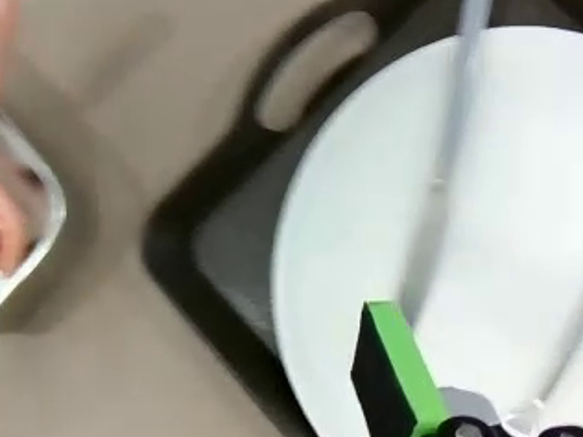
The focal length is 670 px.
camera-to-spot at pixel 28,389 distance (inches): 15.2
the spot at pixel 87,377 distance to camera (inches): 14.9
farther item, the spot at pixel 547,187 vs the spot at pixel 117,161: spot at pixel 117,161
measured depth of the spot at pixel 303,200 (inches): 13.6
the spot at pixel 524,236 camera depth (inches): 13.2
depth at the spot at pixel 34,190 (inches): 15.3
